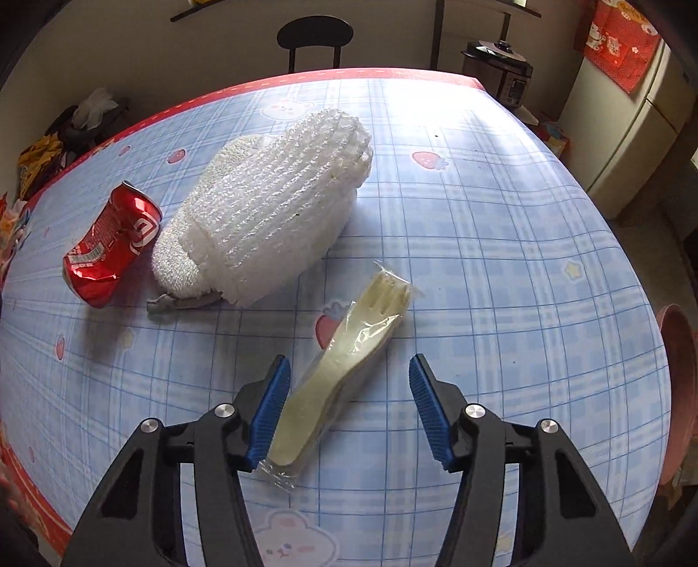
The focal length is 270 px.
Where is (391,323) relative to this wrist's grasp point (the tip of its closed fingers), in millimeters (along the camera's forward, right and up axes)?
(6, 21, 20)

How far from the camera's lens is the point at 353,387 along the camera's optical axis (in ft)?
0.45

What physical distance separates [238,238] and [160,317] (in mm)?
111

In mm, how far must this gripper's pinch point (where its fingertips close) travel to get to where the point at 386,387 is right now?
25

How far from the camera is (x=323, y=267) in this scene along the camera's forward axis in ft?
0.54

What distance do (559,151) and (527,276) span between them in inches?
55.91

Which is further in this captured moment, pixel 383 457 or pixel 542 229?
pixel 542 229

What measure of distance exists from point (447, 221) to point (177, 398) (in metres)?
0.22

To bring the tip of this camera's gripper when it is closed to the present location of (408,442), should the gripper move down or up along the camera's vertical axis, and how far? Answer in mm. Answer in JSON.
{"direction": "down", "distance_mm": 43}

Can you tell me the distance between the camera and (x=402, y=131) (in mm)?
217

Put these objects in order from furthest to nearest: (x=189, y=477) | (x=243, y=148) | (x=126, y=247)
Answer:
1. (x=243, y=148)
2. (x=126, y=247)
3. (x=189, y=477)

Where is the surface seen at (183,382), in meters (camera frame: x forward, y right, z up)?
(0.140, -0.103, -0.058)

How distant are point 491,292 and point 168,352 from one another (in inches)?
8.42

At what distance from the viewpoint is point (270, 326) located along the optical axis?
0.15 m

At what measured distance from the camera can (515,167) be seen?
19.1 centimetres

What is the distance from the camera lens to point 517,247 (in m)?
0.16

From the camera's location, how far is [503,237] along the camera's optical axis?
0.544ft

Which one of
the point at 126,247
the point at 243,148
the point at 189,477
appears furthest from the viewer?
the point at 243,148

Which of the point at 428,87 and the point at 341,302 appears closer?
the point at 341,302

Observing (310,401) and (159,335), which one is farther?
(159,335)

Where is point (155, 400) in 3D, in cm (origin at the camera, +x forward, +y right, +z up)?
(13.5, -12.8, -7.4)

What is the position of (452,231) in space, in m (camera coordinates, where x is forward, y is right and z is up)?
(0.170, 0.071, 0.040)

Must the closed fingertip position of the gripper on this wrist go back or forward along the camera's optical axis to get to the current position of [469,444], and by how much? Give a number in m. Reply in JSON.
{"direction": "back", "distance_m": 0.064}

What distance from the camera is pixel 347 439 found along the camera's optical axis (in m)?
0.12

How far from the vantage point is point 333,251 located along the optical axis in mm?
169

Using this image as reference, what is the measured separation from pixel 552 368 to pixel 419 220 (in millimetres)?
134
